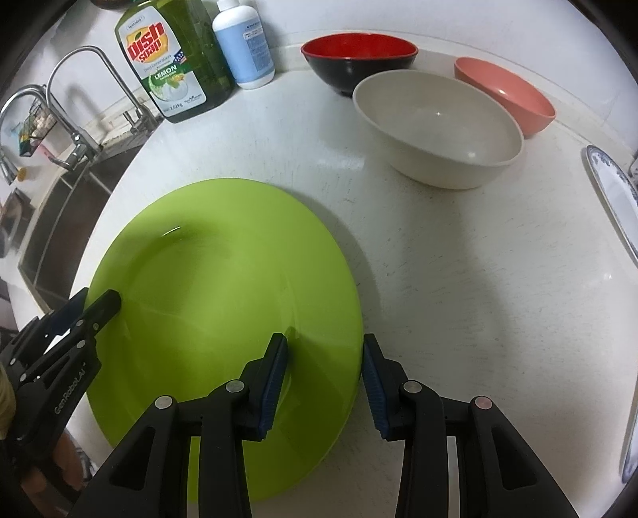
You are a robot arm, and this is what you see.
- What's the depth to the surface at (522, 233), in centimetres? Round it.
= 14
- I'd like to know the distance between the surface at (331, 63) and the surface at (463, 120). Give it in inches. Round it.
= 5
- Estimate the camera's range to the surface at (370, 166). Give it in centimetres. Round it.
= 17
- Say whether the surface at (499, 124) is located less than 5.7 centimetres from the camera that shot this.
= No
